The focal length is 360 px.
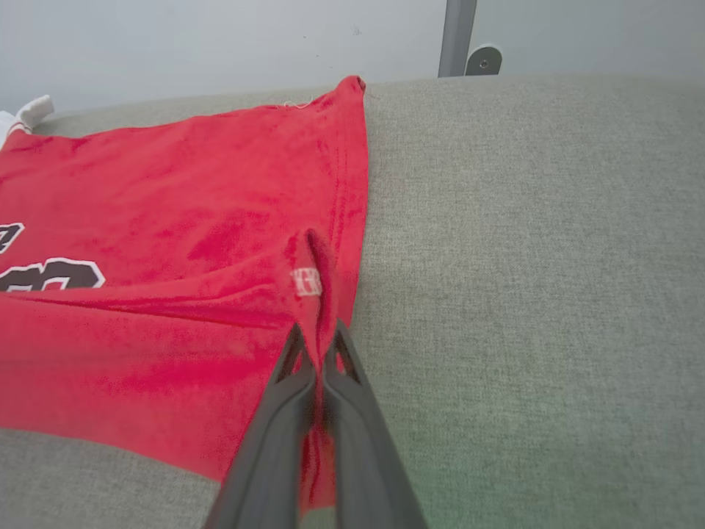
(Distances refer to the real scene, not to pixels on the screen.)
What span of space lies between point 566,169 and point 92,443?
295 mm

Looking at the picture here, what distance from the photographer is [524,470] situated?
0.147 m

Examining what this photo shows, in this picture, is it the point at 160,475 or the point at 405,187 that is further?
the point at 405,187

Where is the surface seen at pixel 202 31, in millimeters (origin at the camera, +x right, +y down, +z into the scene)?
(-193, -300, 445)

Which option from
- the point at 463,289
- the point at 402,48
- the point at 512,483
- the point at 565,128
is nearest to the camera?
the point at 512,483

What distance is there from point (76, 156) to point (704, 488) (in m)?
0.391

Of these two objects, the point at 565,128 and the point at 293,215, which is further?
the point at 565,128

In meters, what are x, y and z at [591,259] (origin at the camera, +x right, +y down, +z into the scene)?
(0.121, -0.002, 0.197)

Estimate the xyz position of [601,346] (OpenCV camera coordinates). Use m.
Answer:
(0.110, 0.036, 0.172)

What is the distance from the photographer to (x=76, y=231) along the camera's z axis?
0.203 metres

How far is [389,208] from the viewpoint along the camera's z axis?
0.714ft

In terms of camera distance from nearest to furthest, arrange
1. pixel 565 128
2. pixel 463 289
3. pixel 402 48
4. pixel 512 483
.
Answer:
pixel 512 483, pixel 463 289, pixel 565 128, pixel 402 48

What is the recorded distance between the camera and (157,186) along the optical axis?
0.221m

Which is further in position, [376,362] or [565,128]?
[565,128]

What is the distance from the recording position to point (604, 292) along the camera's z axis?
0.611ft

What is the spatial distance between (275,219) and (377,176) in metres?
0.074

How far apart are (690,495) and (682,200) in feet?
0.508

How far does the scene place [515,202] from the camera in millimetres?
219

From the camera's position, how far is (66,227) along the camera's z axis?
0.207 meters

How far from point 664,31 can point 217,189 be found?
0.643 meters

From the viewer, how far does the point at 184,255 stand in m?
0.187

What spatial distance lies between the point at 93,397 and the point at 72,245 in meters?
0.097

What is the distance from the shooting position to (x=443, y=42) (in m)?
0.465
